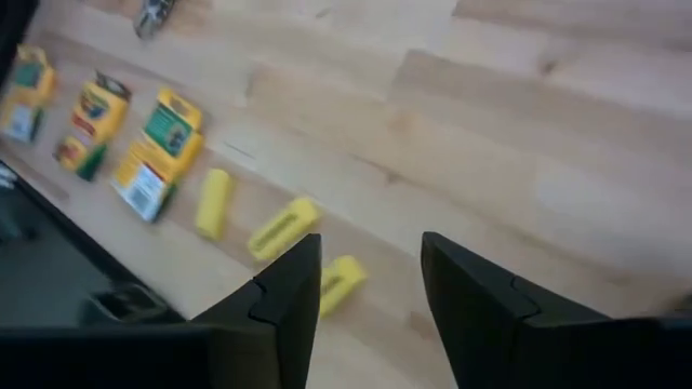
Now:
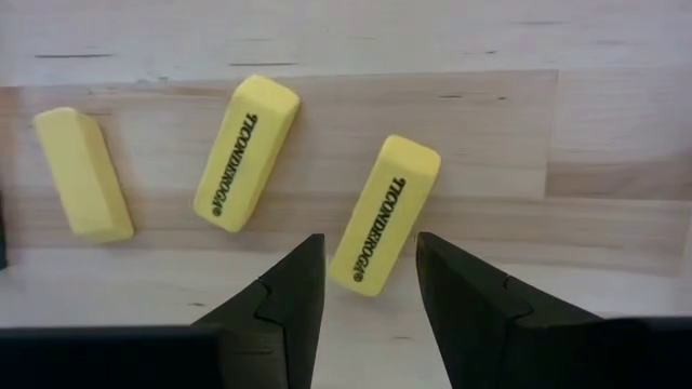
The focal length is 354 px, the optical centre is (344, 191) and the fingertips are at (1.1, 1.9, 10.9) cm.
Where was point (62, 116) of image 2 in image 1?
[221, 175]
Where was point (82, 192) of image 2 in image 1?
[209, 209]
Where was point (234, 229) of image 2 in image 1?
[260, 261]
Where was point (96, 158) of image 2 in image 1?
[223, 198]
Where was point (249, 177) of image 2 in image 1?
[280, 242]
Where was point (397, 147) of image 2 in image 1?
[342, 261]
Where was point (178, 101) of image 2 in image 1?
[268, 191]
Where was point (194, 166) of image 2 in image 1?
[256, 223]
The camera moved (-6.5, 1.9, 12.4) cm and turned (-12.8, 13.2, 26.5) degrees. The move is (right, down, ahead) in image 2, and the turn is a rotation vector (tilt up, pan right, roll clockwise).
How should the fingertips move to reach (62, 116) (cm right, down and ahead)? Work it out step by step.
In image 1: (221, 175)
Lens distortion: small
Corrected for the turn = (221, 175) rotated by (12.8, -13.2, -26.5) degrees = (107, 176)
Disparity in y = 176 - 116 = 60 px
Pixels from centre = 176 - 191 = -15 px
Depth = (focal length × move down - pixels from centre × move ahead) / disparity = (354 × 1.9 - (-15) × 12.4) / 60 = (672.6 - (-186)) / 60 = 858.6 / 60 = 14.3 cm
Right of the camera ≈ -11.6 cm
Down from the camera ≈ -3.1 cm
Offset = (right, down, depth) - fingertips = (-11.6, -3.1, 14.3) - (1.1, 1.9, 10.9) = (-12.7, -5.0, 3.4) cm
Between the fingers? no
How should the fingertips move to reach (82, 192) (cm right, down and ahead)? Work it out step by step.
In image 1: (209, 209)
Lens distortion: small, but there's too little parallax to triangulate reliably
Depth ≈ 14.5 cm
Right of the camera ≈ -10.9 cm
Down from the camera ≈ 0.1 cm
Offset = (right, down, depth) - fingertips = (-10.9, 0.1, 14.5) - (1.1, 1.9, 10.9) = (-12.0, -1.8, 3.6) cm
Between the fingers? no
